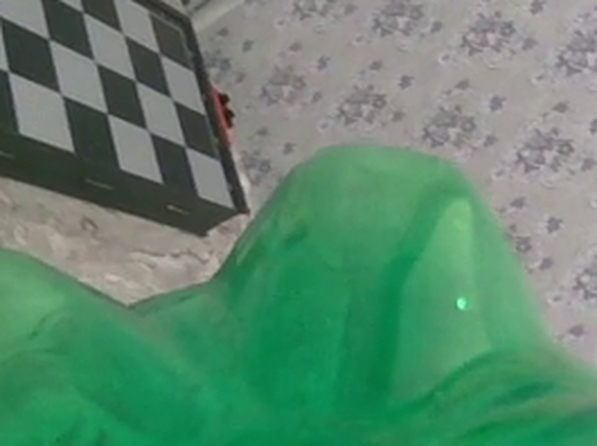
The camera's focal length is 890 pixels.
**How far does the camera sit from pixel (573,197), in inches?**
Approximately 28.1 in

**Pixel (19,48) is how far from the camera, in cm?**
Approximately 50.0 cm

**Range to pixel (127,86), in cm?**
Approximately 58.4 cm

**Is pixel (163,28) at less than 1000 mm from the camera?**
Yes

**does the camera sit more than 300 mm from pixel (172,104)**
Yes

